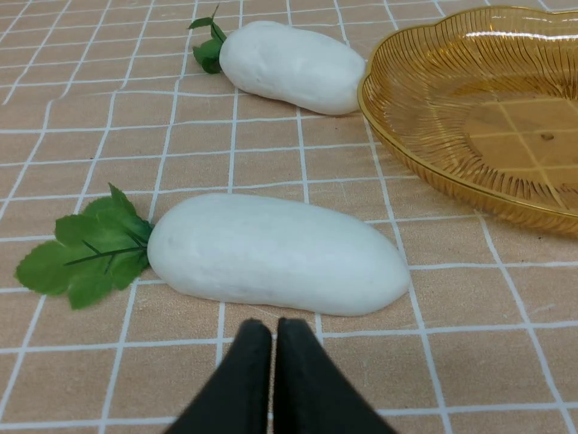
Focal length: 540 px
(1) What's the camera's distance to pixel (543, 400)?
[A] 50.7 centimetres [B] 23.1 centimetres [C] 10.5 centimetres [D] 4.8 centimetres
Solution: B
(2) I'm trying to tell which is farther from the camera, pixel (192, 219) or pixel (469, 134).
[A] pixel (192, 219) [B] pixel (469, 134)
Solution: B
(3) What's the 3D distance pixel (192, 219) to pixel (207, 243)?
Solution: 1.5 centimetres
